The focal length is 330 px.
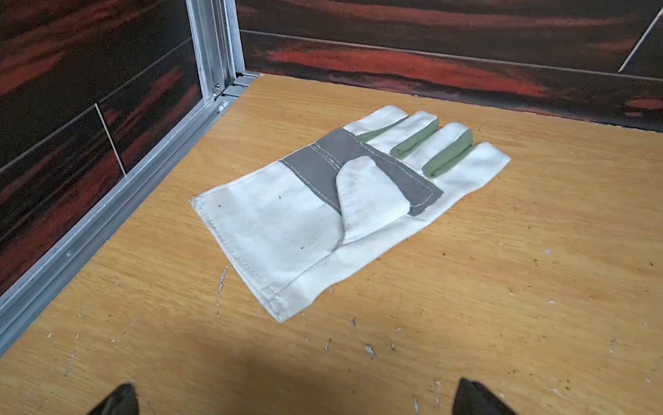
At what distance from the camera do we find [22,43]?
209mm

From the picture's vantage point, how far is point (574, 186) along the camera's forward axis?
311 millimetres

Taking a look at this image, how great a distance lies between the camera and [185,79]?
1.260 feet

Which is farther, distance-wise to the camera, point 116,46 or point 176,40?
point 176,40

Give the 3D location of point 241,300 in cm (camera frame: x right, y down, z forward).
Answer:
(-5.9, 5.6, 20.5)

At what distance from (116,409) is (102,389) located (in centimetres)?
11.7

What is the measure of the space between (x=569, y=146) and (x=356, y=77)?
23.9 cm

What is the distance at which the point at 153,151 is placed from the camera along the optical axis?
0.35m

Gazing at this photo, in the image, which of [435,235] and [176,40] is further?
[176,40]

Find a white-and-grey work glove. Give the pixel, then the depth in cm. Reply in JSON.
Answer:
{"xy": [345, 200], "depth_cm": 25.9}

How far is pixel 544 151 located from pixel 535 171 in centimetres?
3.8

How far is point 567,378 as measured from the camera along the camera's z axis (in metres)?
0.19

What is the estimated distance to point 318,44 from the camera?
416 millimetres

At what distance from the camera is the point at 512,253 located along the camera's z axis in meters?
0.25

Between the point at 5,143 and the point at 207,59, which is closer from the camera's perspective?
the point at 5,143

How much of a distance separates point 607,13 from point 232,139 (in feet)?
1.23

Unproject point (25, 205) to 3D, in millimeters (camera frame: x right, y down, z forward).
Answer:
(-245, -2, 232)

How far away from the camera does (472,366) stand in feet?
0.63
